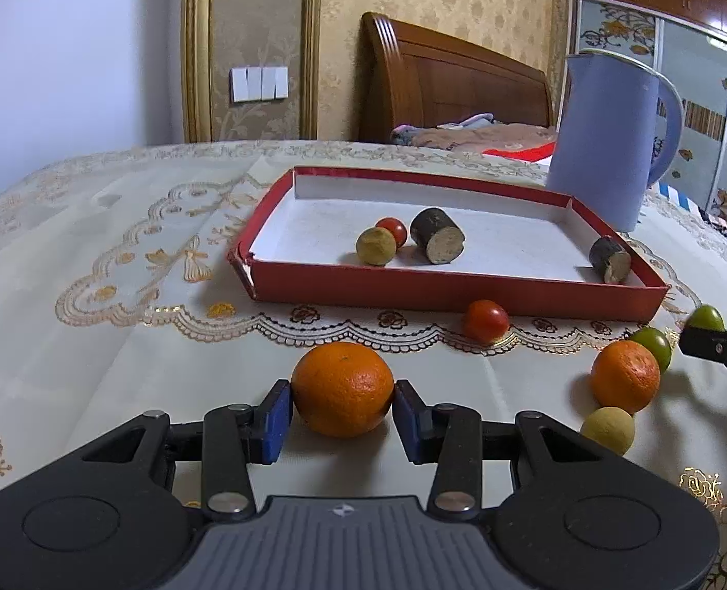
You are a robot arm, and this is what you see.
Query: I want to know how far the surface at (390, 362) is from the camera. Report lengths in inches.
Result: 8
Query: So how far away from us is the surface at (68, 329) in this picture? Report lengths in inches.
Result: 8
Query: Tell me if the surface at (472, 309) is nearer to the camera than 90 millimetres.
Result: no
